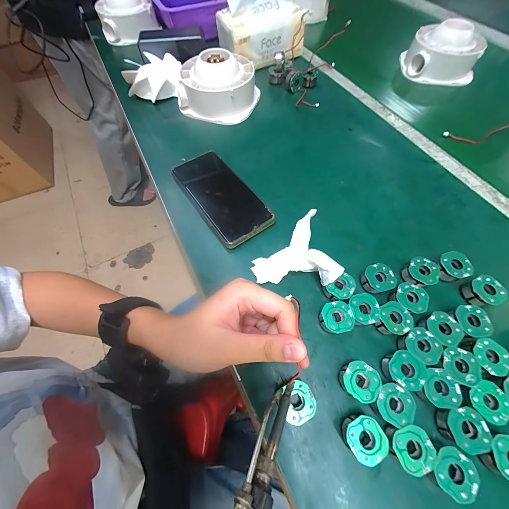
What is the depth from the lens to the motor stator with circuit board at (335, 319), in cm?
23.2
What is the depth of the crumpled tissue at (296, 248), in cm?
25.0
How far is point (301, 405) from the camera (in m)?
0.188
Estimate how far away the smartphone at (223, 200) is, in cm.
31.3
